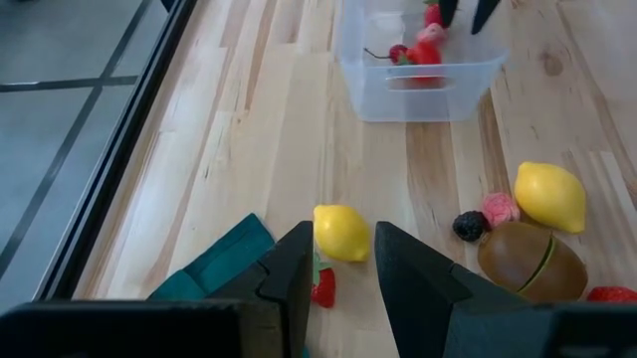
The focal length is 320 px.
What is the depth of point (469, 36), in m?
0.376
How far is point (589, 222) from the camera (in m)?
0.259
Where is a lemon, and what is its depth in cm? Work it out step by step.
Location: (341, 229)
Edges: (341, 205), (341, 260)
Size in pixels = 260 - 205 = 55 px
Real size ~ 4.5 cm
Distance = focal length * real size / size in pixels = 320 * 4.5 / 55 = 26.2 cm
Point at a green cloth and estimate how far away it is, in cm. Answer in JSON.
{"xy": [244, 244], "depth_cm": 30.2}
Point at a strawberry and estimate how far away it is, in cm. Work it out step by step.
Location: (323, 278)
Edges: (322, 305), (325, 262)
Size in pixels = sqrt((325 - 322)**2 + (305 - 262)**2) = 43 px
Real size ~ 3.4 cm
Distance = focal length * real size / size in pixels = 320 * 3.4 / 43 = 25.3 cm
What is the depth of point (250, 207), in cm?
32.3
